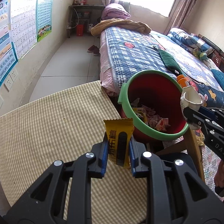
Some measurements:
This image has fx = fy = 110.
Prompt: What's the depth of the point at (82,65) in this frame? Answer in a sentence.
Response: That's 118.1cm.

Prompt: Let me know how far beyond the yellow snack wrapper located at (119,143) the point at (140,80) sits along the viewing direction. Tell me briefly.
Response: Approximately 25.3cm.

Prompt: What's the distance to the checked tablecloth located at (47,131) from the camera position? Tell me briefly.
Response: 29.2cm, roughly.

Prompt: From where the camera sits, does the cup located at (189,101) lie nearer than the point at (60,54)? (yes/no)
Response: yes

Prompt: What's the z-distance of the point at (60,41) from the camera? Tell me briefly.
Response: Depth: 135.7cm.

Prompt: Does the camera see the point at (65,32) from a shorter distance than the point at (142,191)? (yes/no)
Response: no

